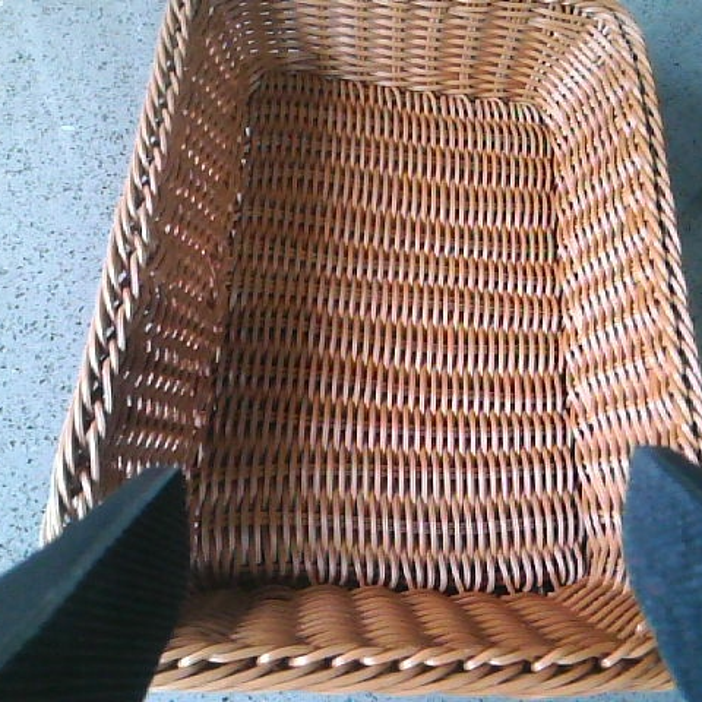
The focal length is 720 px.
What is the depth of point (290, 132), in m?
0.39
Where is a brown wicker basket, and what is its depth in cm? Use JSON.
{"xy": [392, 318], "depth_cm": 35.0}
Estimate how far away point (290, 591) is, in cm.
28.5
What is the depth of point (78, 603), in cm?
7.1
